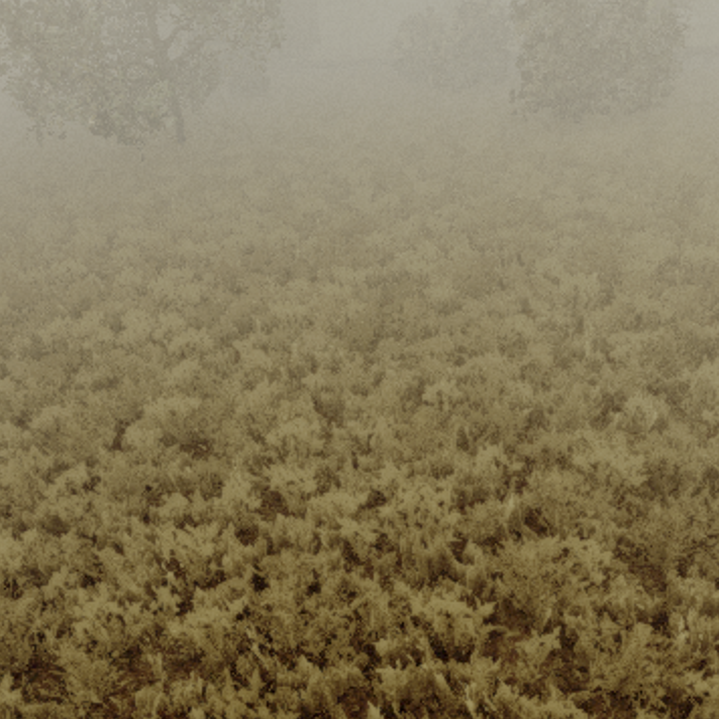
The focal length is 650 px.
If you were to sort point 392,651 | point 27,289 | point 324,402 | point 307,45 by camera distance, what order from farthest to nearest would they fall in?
point 307,45
point 27,289
point 324,402
point 392,651

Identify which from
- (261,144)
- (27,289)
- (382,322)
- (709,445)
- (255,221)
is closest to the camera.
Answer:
(709,445)

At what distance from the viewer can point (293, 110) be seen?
30.0 meters

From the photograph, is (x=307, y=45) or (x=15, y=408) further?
(x=307, y=45)

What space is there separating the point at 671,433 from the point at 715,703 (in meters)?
3.02

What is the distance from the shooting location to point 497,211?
13292mm

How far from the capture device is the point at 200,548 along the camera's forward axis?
216 inches

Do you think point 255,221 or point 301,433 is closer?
point 301,433

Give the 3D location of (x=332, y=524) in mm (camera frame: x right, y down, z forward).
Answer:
(-266, 1598, 6014)

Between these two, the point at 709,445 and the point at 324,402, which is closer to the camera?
the point at 709,445

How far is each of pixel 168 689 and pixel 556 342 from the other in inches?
275

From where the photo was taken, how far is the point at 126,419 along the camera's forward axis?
8.73 metres

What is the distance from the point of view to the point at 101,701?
15.1ft

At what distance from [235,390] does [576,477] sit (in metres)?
4.34

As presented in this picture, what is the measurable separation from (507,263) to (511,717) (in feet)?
29.6

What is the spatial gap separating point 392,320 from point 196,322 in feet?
10.5

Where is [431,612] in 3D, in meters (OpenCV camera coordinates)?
(0.54, 1.92, 4.65)

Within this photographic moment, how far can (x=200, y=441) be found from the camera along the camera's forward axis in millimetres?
8032

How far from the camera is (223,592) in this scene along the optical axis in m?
5.23

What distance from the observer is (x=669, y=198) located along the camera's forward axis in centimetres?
1395

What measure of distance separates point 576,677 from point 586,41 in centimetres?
2065

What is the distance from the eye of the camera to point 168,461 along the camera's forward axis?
24.5 feet
